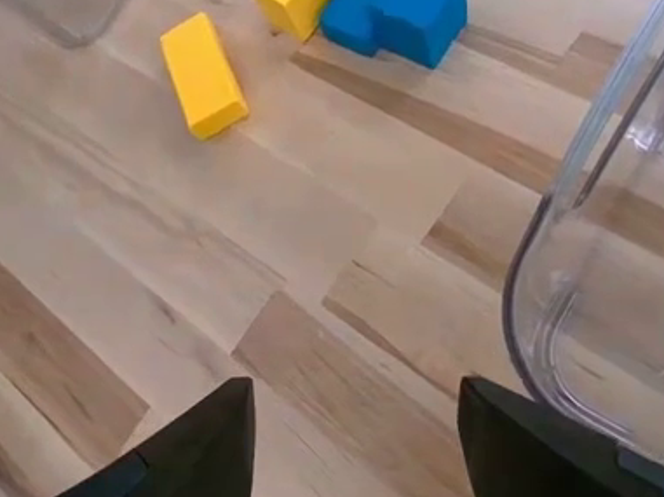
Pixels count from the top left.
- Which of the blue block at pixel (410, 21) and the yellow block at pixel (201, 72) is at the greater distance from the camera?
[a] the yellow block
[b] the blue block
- [a]
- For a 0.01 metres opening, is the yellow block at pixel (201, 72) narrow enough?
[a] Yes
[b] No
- [b]
